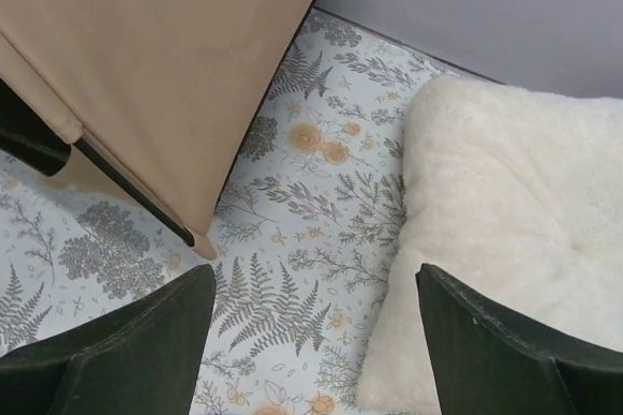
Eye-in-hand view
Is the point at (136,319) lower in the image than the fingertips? yes
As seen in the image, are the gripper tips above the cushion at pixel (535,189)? no
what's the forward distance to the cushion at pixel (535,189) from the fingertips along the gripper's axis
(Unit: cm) 19 centimeters
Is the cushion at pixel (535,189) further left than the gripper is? no
